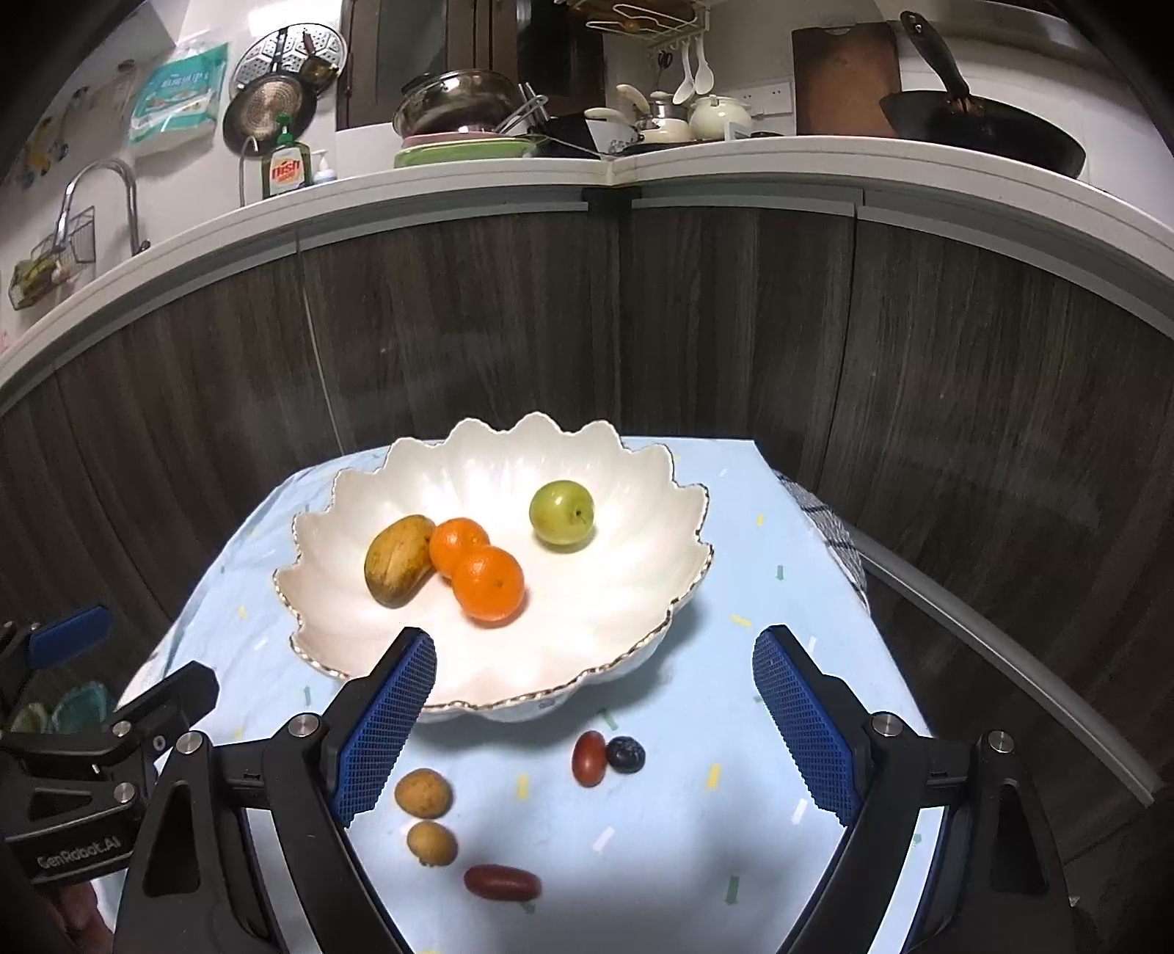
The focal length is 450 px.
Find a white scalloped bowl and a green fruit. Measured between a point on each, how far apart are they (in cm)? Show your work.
White scalloped bowl: at (601, 604), depth ~ 29.4 cm
Green fruit: at (560, 508), depth ~ 32.1 cm
Offset in the image plane ~ 6.9 cm
Depth offset = 32.1 - 29.4 = 2.7 cm
Straight-line distance = sqrt(offset in the image plane**2 + depth offset**2) = sqrt(6.9**2 + 2.7**2) = 7.4 cm
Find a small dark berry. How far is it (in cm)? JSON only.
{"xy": [625, 753], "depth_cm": 19.8}
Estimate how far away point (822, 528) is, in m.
0.357
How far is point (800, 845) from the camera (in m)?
0.154
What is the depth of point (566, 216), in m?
0.539
